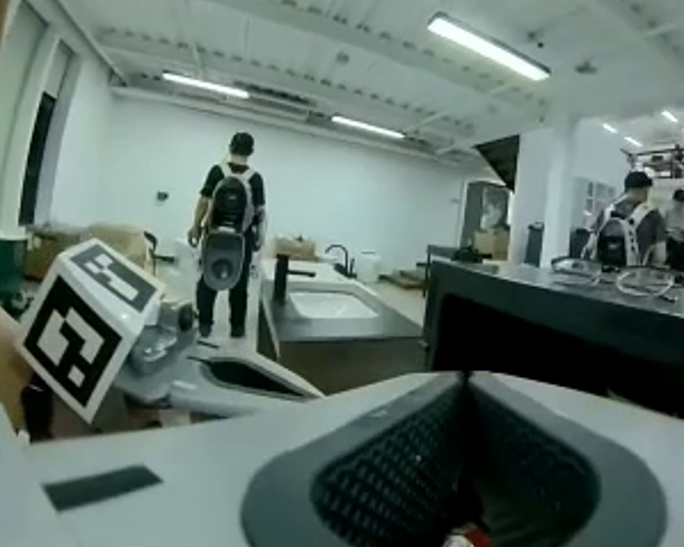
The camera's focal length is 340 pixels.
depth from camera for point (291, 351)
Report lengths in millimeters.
1080 mm
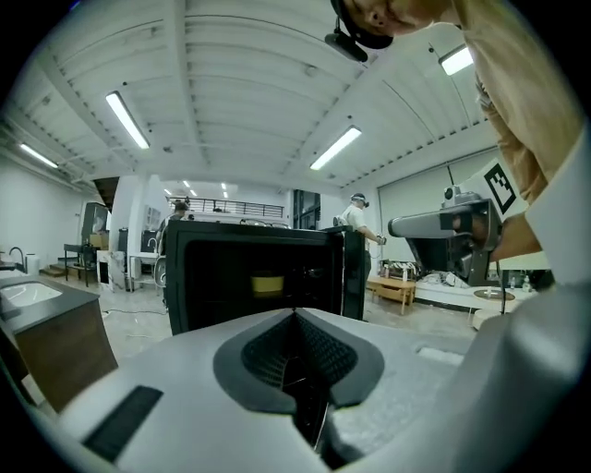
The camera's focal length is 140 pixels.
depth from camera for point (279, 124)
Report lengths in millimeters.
1861 mm
